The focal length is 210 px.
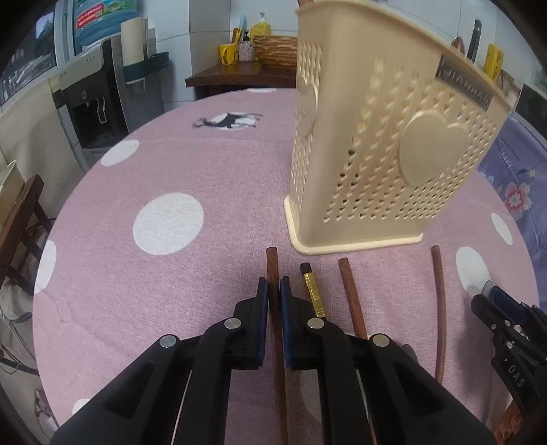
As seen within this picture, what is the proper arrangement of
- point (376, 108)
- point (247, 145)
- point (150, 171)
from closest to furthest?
point (376, 108) → point (150, 171) → point (247, 145)

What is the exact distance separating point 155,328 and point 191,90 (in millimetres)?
852

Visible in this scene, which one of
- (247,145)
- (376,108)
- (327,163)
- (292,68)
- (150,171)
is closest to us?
(376,108)

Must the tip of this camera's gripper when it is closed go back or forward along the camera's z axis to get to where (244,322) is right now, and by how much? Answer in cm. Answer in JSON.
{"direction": "back", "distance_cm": 4.8}

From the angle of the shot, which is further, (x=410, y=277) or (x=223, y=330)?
(x=410, y=277)

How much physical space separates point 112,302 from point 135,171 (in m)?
0.17

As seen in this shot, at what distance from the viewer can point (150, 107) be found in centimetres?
62.4

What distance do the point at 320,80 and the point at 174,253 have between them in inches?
5.85

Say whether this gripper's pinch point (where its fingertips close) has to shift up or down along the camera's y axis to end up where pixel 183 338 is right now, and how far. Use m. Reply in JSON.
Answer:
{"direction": "down", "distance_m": 0.034}

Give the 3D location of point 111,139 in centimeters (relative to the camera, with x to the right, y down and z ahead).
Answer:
(-62.2, -34.5, 56.8)

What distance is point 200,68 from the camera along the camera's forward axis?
24.40 inches

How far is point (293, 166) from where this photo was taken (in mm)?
148

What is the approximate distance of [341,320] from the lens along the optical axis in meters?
0.13

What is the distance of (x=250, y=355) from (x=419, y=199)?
0.14 meters

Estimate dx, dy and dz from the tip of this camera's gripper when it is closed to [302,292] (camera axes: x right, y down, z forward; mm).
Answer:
(20, 8, 7)

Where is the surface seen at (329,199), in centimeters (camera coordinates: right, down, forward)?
(3.0, -1.7, 11.2)

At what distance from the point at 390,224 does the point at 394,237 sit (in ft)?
0.09

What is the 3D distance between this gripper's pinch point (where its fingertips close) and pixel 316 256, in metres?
0.04

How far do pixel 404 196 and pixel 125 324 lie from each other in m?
0.21

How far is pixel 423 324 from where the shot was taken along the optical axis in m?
0.12

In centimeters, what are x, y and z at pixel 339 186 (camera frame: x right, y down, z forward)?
(3.5, -2.3, 10.5)

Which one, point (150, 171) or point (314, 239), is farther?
point (150, 171)

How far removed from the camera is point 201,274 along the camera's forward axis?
0.14 metres

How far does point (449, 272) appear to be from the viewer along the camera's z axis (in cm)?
14.7

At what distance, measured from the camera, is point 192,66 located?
57.0cm

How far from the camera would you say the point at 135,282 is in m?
0.13

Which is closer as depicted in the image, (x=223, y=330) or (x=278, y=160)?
(x=223, y=330)
